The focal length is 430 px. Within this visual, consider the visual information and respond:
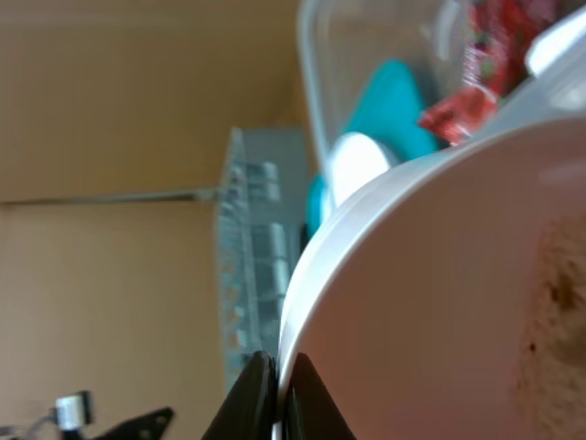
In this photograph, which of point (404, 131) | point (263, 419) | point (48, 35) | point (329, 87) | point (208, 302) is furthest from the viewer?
point (208, 302)

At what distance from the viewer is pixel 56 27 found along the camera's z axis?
1.737 ft

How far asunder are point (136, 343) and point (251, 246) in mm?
599

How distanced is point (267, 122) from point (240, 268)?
13.77 inches

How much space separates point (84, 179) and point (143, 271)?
0.899 ft

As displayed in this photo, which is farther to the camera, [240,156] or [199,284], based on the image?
[199,284]

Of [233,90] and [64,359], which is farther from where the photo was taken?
[64,359]

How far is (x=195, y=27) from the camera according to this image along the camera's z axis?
1.884 ft

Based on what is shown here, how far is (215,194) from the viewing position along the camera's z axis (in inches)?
45.01

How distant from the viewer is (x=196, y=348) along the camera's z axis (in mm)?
1076

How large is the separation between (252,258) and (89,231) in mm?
649

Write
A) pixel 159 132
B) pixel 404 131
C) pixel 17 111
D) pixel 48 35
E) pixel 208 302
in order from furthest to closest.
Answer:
pixel 208 302 → pixel 159 132 → pixel 17 111 → pixel 48 35 → pixel 404 131

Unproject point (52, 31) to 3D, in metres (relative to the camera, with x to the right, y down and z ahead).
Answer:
(-0.307, -0.240, 0.535)

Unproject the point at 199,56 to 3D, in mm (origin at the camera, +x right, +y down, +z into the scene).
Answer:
(-138, -240, 629)

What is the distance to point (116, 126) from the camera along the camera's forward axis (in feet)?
2.495

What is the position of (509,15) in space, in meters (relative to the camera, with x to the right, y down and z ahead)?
(0.100, -0.094, 0.200)

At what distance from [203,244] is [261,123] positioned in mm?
444

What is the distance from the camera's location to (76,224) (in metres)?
1.053

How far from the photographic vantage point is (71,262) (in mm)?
1028

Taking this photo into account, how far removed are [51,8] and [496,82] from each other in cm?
51.6

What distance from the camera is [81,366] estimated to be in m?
0.978

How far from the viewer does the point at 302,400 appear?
70mm
